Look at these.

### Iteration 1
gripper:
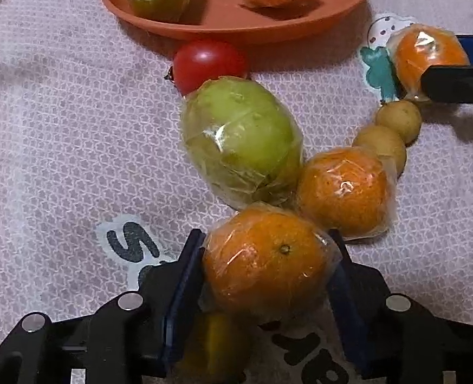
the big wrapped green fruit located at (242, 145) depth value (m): 0.108

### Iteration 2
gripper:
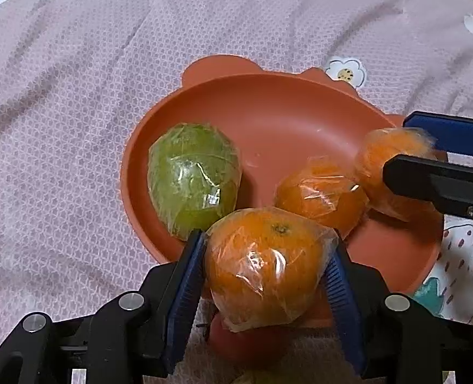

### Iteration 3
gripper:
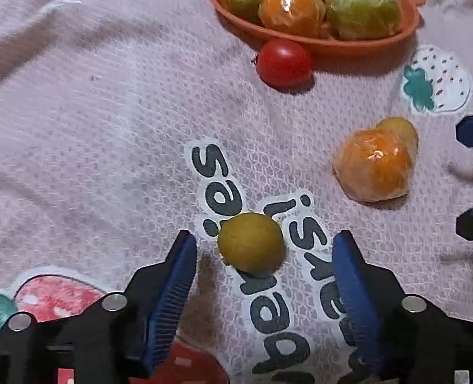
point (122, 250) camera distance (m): 0.136
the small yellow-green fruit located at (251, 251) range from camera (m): 0.130

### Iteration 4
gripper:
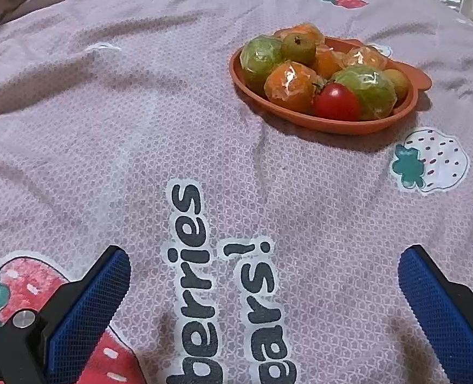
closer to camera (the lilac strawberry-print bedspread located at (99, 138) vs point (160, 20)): lilac strawberry-print bedspread located at (99, 138)
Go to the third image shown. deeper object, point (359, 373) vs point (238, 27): point (238, 27)
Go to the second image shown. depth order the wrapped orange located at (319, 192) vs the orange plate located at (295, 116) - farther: orange plate
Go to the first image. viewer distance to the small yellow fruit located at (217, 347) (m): 0.096
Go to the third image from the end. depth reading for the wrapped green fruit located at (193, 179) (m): 0.130
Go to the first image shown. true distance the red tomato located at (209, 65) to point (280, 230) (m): 0.075
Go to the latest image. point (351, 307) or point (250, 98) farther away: point (250, 98)
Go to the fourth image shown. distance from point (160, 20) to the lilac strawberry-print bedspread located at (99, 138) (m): 0.157
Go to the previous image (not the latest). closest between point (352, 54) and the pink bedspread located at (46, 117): pink bedspread located at (46, 117)
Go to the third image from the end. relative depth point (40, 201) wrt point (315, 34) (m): -0.066
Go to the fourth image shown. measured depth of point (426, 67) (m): 0.274
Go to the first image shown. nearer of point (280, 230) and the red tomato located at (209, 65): point (280, 230)
